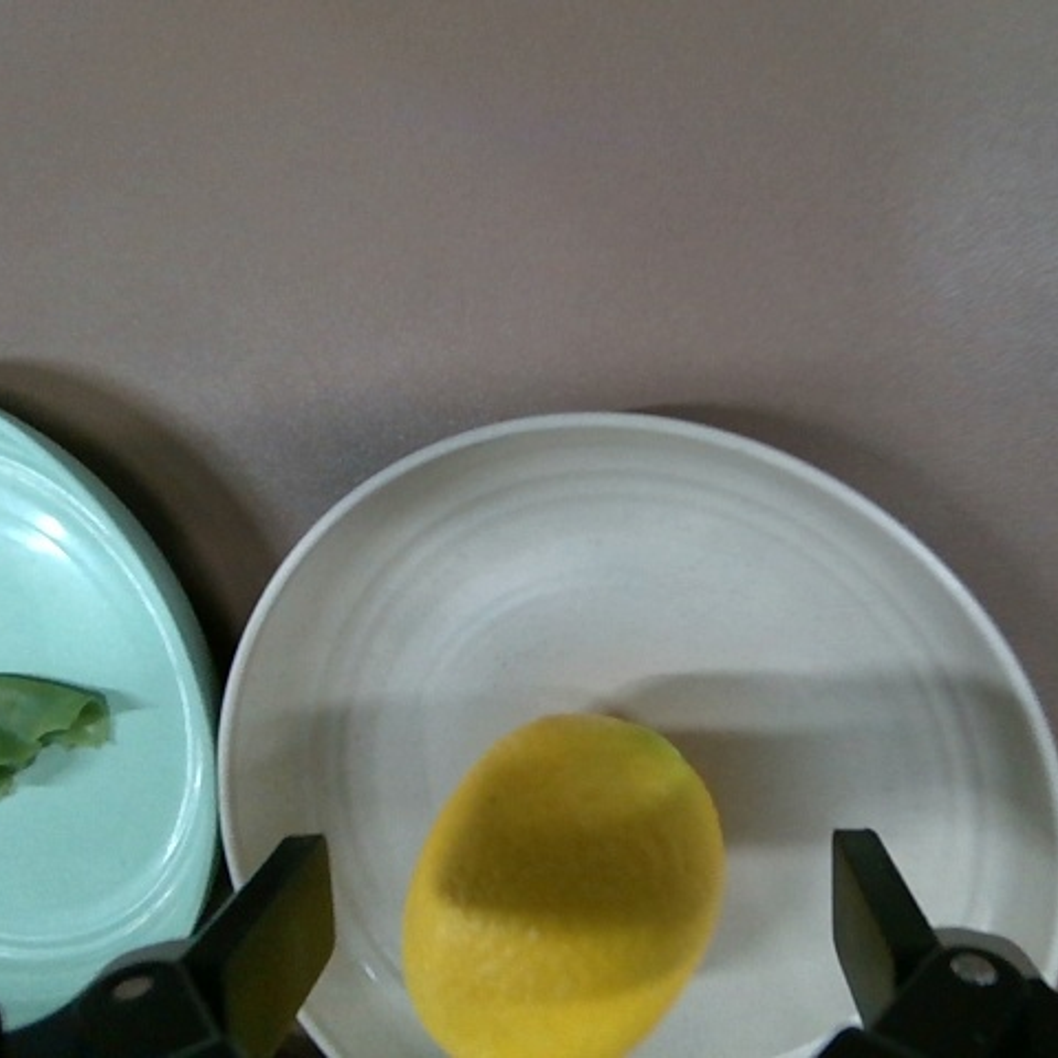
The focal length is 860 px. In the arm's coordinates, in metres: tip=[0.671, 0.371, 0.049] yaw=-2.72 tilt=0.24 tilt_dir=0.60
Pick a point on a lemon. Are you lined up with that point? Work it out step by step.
Lemon: pixel (563, 898)
Spot straight below the gripper: (584, 842)
Offset right in the image ≈ 0.000 m
Offset up in the image ≈ -0.003 m
Image right, in the arm's axes = (cos(yaw), sin(yaw)) = (cos(-2.72), sin(-2.72)) = (-0.912, -0.409)
Image up, in the arm's axes = (-sin(yaw), cos(yaw)) = (0.409, -0.912)
Move = offset right × image right + offset up × image up = 0.000 × (-0.912, -0.409) + (-0.003) × (0.409, -0.912) = (-0.001, 0.003) m
Goal = tip + move = (0.671, 0.371) + (-0.001, 0.003) = (0.670, 0.374) m
Length of the move = √((-0.001)² + 0.003²) = 0.003 m
Lined up (within 0.02 m)? 0.003 < 0.02, so yes
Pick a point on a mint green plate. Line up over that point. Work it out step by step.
Mint green plate: pixel (73, 871)
Spot straight below the gripper: (584, 842)
Offset right in the image ≈ -0.173 m
Offset up in the image ≈ -0.053 m
Image right, in the arm's axes = (cos(yaw), sin(yaw)) = (cos(-2.72), sin(-2.72)) = (-0.912, -0.409)
Image up, in the arm's axes = (-sin(yaw), cos(yaw)) = (0.409, -0.912)
Move = offset right × image right + offset up × image up = -0.173 × (-0.912, -0.409) + (-0.053) × (0.409, -0.912) = (0.136, 0.119) m
Goal = tip + move = (0.671, 0.371) + (0.136, 0.119) = (0.807, 0.490) m
Length of the move = √(0.136² + 0.119²) = 0.181 m
Lined up to begin with (within 0.02 m)? 0.181 ≥ 0.02, so no
